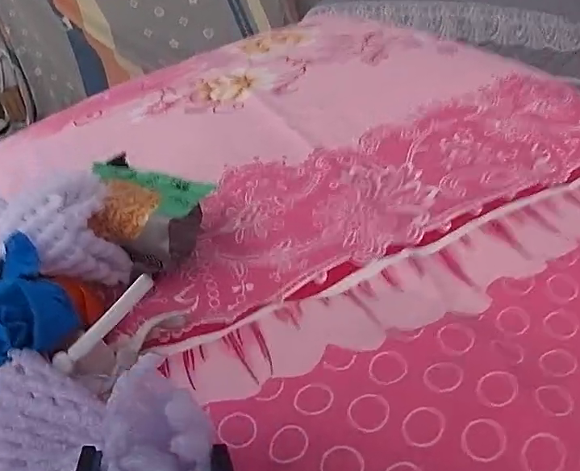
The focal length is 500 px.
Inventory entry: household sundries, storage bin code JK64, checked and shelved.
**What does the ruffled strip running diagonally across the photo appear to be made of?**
The ruffled strip appears to be made of fabric.

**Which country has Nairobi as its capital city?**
Kenya

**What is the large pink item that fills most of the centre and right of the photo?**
A patterned bedspread

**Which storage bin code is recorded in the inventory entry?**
JK64

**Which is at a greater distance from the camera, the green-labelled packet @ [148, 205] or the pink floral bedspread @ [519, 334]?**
The green-labelled packet

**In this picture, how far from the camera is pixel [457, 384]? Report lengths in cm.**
Approx. 15.9 centimeters

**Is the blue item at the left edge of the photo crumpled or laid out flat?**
The blue item is crumpled.

